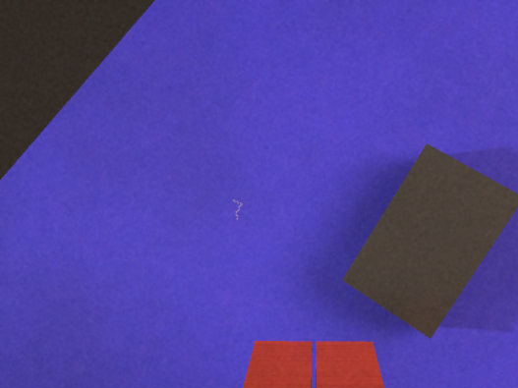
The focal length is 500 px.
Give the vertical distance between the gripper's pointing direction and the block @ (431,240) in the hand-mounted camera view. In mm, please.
The vertical component of the block @ (431,240)'s offset from the gripper axis, in the wrist image, is 20mm up.
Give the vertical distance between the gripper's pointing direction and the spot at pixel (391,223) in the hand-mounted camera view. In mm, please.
The vertical component of the spot at pixel (391,223)'s offset from the gripper axis, in the wrist image, is 25mm up.
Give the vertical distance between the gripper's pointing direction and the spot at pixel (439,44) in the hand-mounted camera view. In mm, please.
The vertical component of the spot at pixel (439,44)'s offset from the gripper axis, in the wrist image, is 83mm up.
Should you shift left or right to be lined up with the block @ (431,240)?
To line up with the block @ (431,240), the gripper must shift right.
